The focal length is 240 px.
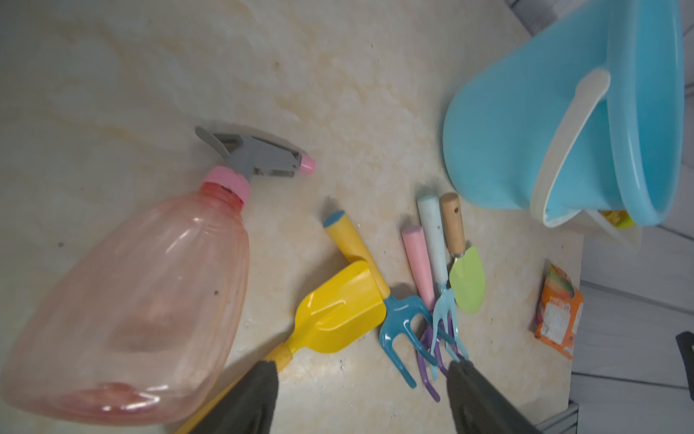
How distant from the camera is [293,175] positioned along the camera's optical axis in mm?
219

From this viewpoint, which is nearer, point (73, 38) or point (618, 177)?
point (73, 38)

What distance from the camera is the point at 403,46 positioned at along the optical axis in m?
0.29

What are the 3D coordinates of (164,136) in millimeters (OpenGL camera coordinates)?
(-137, 63, -174)

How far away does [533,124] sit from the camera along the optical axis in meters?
0.21

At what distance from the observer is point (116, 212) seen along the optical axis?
0.16 meters

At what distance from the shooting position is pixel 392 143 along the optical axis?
0.28 meters

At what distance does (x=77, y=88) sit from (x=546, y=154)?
1.088 ft

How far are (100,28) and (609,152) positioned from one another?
14.00 inches

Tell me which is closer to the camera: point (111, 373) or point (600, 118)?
point (111, 373)

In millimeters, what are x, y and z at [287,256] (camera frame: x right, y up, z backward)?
(-62, -23, -224)

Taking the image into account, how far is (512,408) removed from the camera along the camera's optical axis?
0.216 feet

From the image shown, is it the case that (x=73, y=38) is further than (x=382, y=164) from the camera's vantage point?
No

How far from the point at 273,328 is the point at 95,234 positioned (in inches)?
5.47

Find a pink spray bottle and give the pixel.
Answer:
(150, 292)

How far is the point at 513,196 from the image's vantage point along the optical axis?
256 millimetres

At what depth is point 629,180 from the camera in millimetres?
170

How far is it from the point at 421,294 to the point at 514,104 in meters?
0.21
